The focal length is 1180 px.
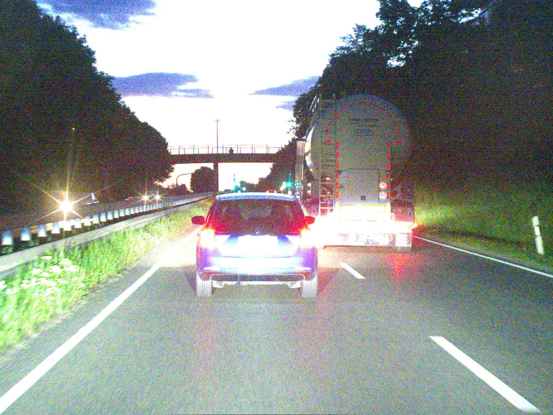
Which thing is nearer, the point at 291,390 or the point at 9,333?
the point at 291,390

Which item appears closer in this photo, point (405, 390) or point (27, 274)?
point (405, 390)

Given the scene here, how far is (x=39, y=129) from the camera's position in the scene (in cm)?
7833

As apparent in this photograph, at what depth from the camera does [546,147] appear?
6797cm

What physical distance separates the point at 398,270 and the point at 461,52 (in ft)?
134

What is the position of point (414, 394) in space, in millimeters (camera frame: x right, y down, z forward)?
(1037, 1394, 8899)

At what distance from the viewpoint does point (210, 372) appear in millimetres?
9816

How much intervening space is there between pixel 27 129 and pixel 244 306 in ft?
202

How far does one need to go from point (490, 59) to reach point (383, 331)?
52.2 m

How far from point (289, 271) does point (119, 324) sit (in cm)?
264

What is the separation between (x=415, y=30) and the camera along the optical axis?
64161 millimetres

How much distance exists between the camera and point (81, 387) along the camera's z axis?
9090 mm

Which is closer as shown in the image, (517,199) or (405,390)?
(405,390)

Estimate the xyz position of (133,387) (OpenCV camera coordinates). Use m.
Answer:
(-1.09, 1.37, 9.07)

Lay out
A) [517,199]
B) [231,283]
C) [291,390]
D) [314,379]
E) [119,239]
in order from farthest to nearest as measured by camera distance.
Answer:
[517,199], [119,239], [231,283], [314,379], [291,390]

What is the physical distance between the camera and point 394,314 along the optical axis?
1447 centimetres

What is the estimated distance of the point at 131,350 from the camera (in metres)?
11.1

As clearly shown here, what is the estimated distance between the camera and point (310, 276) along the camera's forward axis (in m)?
14.9

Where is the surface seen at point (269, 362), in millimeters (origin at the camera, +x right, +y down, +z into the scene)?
(-61, 1357, 10472)

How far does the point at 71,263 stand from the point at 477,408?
8.00 m

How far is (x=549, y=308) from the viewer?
608 inches

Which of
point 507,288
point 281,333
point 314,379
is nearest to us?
point 314,379

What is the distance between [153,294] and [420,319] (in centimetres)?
439
